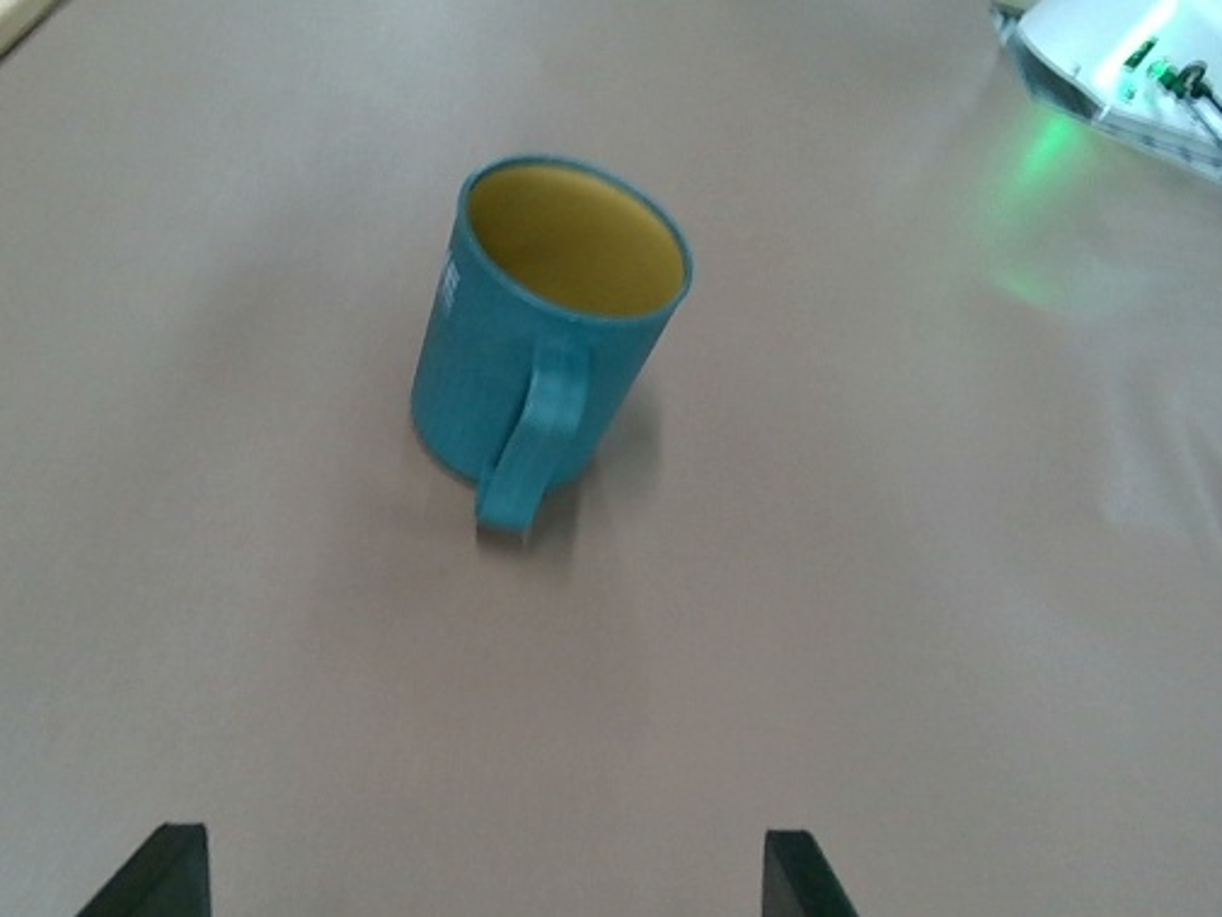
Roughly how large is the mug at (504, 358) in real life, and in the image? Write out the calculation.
Actual size ~ 11.9 cm
Edge pixels: (443, 464), (611, 178)
Size in the image = sqrt((611 - 443)**2 + (464 - 178)**2) = 332 px
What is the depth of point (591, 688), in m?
0.314
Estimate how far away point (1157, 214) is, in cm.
71.6
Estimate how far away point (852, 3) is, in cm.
78.4
